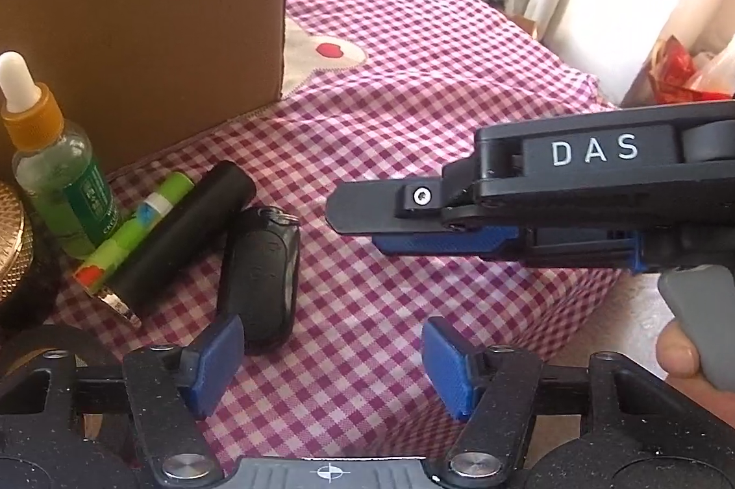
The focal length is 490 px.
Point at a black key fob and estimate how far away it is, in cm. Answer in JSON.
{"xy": [263, 280], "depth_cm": 16.9}
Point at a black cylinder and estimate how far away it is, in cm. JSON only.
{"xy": [185, 235], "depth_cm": 17.4}
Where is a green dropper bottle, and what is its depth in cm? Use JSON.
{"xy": [62, 166], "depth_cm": 14.6}
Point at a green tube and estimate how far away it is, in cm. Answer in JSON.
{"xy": [130, 231], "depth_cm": 17.7}
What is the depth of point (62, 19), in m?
0.14
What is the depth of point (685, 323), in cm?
11.2
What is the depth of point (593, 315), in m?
0.23
